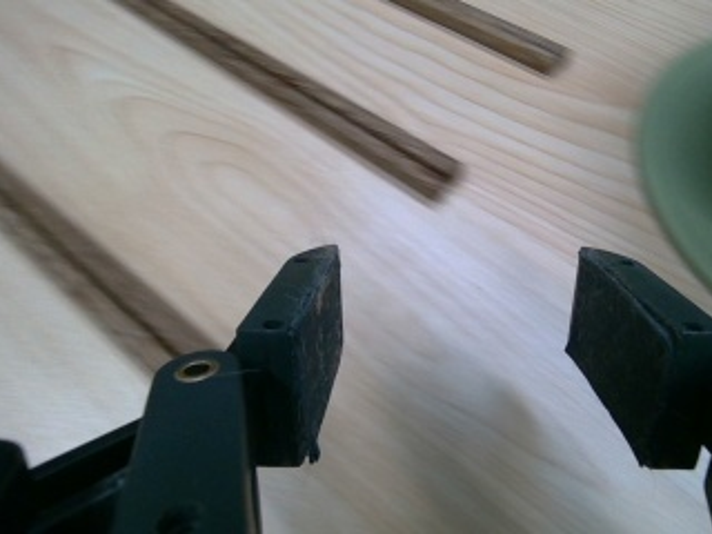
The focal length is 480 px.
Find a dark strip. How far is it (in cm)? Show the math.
Location: (132, 312)
Endpoints: (46, 273), (82, 231)
Size in the image = sqrt((82 - 46)**2 + (273 - 231)**2) = 55 px
Actual size ~ 1.6 cm
Depth = focal length * actual size / size in the image = 480 * 1.6 / 55 = 14.0 cm
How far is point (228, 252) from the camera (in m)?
0.15
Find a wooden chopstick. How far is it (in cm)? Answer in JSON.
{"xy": [501, 36], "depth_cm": 19.6}
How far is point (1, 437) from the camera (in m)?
0.12
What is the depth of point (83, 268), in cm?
14.5
